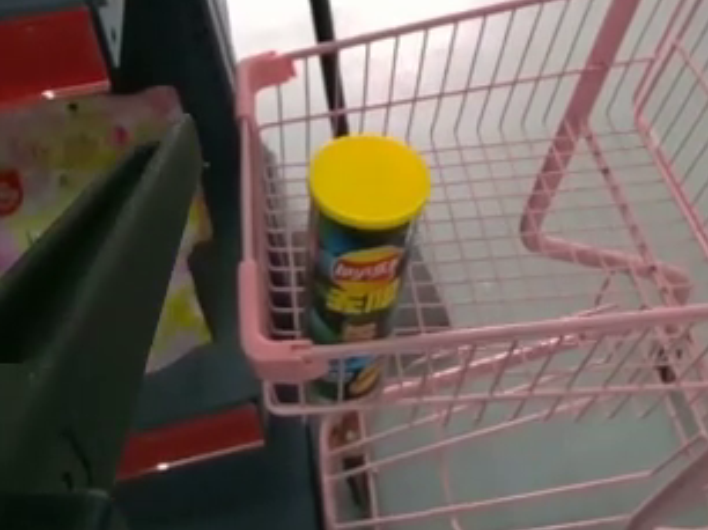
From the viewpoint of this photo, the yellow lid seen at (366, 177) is 42 cm away.
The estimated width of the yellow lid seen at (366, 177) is 7 cm.
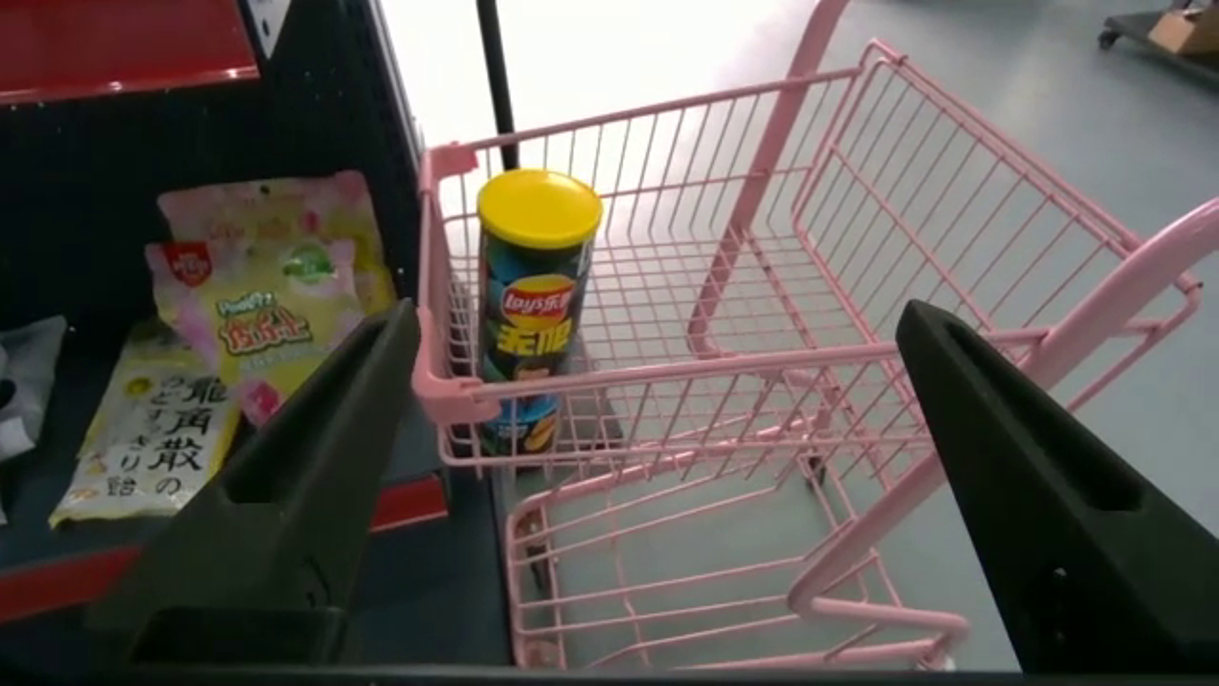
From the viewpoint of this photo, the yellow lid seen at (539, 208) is 33 cm away.
